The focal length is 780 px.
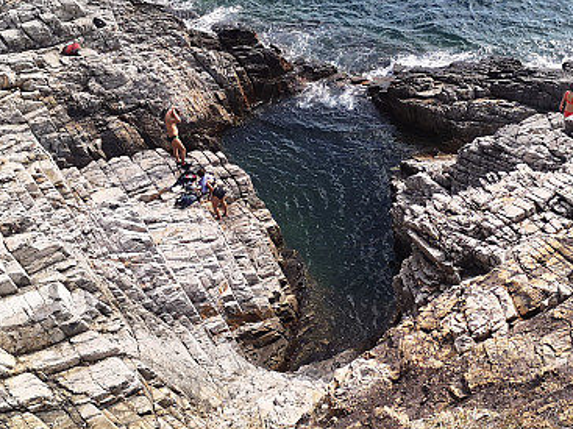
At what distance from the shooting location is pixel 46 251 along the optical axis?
69.2 feet

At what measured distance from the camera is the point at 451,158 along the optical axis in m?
29.0

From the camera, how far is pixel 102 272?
22.4 metres

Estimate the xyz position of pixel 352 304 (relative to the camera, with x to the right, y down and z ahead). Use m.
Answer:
(2.19, 2.96, 25.75)

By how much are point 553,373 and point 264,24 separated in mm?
26577

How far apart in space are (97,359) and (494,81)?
2014cm

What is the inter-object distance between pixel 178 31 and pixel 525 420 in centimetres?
2527

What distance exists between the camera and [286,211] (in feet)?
95.7

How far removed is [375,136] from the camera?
105ft

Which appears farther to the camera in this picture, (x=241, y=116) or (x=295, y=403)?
(x=241, y=116)

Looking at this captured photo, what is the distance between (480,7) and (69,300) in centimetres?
2617

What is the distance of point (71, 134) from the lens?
28.0 metres

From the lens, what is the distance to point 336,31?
124ft

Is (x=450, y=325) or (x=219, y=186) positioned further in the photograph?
(x=219, y=186)

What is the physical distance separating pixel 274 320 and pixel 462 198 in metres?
7.21

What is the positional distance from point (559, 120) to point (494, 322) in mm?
10795

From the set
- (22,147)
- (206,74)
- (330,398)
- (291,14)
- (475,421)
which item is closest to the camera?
(475,421)

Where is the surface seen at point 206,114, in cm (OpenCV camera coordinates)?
(-311, -403, 3181)

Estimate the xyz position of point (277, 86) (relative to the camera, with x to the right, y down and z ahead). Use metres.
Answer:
(-0.36, -5.64, 34.38)

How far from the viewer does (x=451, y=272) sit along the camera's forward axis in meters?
22.9

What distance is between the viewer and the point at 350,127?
3251 centimetres

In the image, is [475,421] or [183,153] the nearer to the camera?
[475,421]

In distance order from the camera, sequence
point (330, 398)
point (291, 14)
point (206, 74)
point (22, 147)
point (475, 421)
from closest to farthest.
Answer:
point (475, 421)
point (330, 398)
point (22, 147)
point (206, 74)
point (291, 14)
